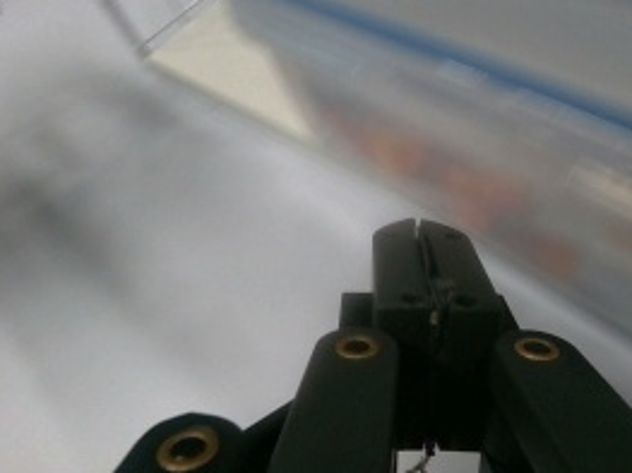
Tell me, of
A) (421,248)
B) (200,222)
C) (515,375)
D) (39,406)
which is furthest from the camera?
(200,222)

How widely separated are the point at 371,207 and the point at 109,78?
0.191 meters

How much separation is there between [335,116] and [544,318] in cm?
10.9

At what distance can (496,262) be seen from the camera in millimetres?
159

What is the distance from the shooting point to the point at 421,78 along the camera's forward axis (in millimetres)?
203

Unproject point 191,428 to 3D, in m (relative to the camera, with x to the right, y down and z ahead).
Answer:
(-0.014, 0.022, 0.062)

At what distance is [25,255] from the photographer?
23.2 cm

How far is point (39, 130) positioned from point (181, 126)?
0.089 meters

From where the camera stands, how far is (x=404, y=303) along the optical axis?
0.079 m

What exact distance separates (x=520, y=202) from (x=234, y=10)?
0.630ft

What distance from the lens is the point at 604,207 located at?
14.6 centimetres

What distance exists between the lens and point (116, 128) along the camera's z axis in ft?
0.883

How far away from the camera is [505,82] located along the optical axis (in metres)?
0.187

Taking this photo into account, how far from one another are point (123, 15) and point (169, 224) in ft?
0.635

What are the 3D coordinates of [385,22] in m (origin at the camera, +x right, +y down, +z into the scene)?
(0.031, -0.095, 0.231)

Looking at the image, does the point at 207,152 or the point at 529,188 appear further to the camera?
the point at 207,152

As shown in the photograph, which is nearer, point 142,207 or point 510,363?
point 510,363

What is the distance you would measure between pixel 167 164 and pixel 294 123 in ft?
0.216

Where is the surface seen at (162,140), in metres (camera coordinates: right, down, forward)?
(-0.071, -0.045, 0.251)

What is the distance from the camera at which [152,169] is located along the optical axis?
241 millimetres

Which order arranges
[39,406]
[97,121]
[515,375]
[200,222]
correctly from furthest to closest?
1. [97,121]
2. [200,222]
3. [39,406]
4. [515,375]

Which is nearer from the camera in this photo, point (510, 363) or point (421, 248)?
point (510, 363)

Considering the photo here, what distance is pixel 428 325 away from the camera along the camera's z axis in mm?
77
